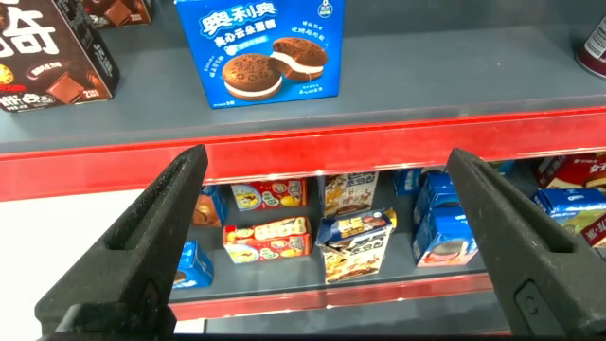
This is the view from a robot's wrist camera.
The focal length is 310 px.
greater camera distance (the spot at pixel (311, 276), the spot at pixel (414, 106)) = spot at pixel (311, 276)
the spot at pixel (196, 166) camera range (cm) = 11.4
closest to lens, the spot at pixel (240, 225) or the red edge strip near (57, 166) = red edge strip near (57, 166)
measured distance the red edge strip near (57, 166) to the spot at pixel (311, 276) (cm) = 44.0
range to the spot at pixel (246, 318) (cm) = 63.5
